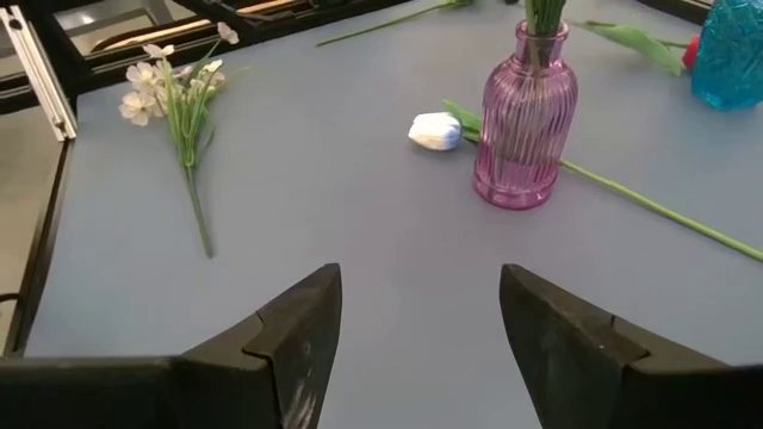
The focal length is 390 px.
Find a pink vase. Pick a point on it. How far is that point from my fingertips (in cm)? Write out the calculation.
Where the fingertips would meet: at (424, 281), depth ~ 10.9 cm
Pink vase: at (525, 125), depth ~ 24.6 cm
Ahead = object depth - fingertip depth = 24.6 - 10.9 = 13.7 cm
Right of the fingertips ~ 7.7 cm
Down from the fingertips ~ -7.6 cm
Distance = sqrt(ahead**2 + right**2 + down**2) = sqrt(13.7**2 + 7.7**2 + (-7.6)**2) = 17.5 cm
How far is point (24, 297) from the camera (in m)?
0.286
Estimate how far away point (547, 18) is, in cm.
21.6
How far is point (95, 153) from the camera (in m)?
0.399
